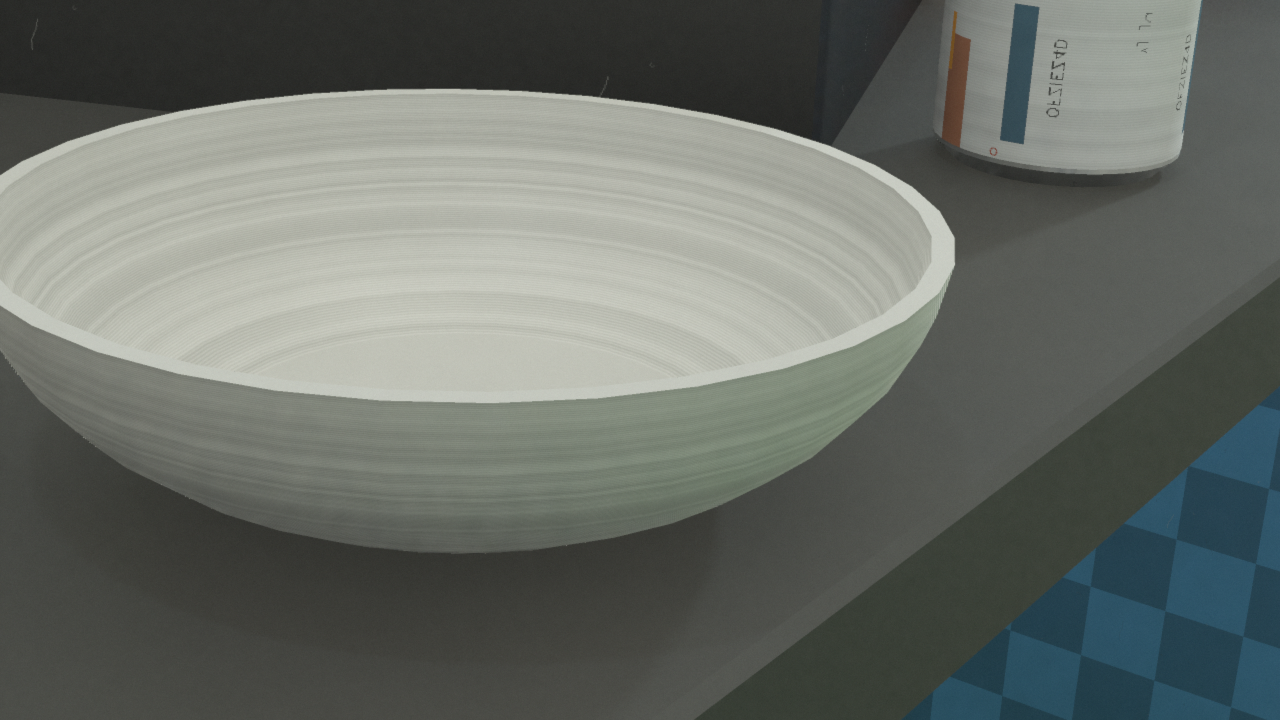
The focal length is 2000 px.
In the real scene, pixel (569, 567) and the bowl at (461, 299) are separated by 7.8 cm, point to point.
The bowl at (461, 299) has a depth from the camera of 31.7 cm.
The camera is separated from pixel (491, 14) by 41.4 cm.
